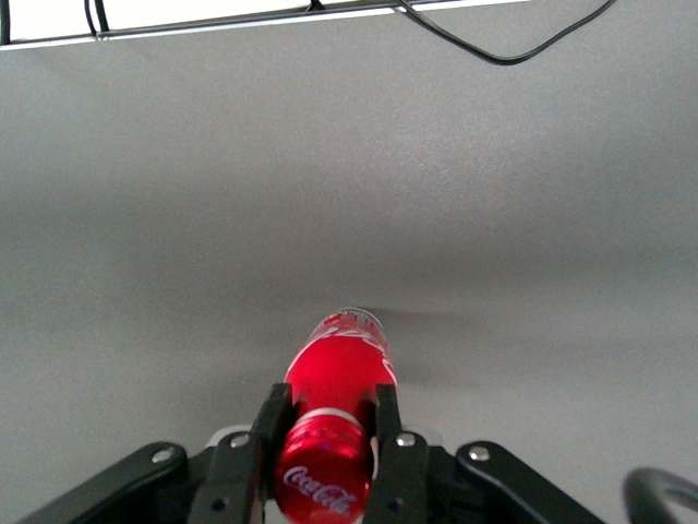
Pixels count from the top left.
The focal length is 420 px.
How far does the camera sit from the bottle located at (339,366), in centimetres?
It's roughly 15.7 centimetres from the lens.

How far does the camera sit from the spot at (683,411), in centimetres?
It's roughly 29.2 centimetres from the lens.

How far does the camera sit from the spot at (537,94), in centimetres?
It's roughly 28.9 centimetres from the lens.

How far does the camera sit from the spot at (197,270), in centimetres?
It's roughly 29.1 centimetres from the lens.

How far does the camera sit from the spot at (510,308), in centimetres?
It's roughly 29.1 centimetres from the lens.

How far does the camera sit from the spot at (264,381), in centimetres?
It's roughly 29.2 centimetres from the lens.

